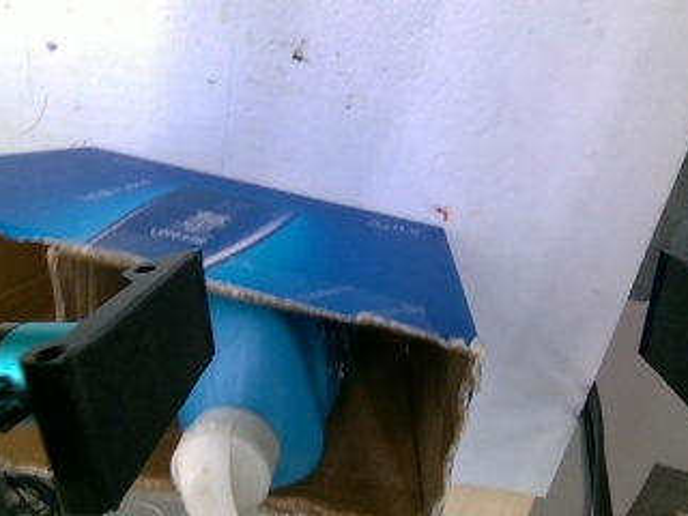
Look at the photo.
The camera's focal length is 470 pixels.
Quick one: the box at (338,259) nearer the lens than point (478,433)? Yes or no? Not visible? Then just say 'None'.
yes
